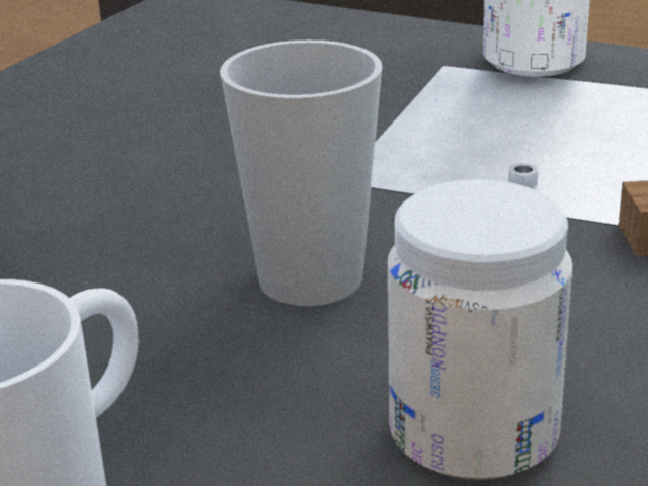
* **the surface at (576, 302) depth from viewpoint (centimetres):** 59.1
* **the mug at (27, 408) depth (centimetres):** 41.6
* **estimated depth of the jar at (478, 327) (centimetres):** 43.6
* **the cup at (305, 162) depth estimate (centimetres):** 55.0
